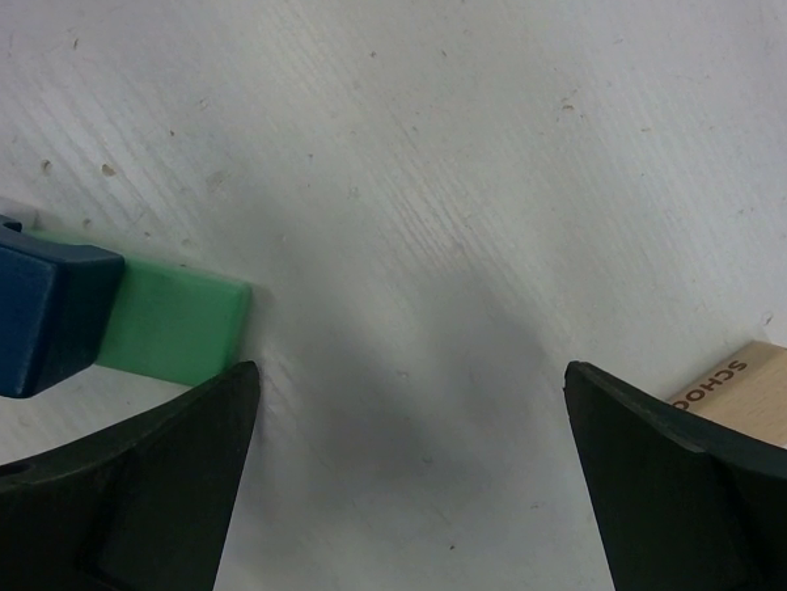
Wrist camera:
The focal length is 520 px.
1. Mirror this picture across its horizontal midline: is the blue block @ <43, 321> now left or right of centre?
left
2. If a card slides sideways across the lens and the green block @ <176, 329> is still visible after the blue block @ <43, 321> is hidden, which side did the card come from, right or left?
left
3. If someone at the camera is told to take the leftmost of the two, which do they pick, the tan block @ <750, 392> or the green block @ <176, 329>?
the green block
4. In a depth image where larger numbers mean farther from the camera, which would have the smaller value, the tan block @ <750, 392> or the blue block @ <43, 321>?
the blue block
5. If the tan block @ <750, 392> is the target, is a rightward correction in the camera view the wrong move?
no
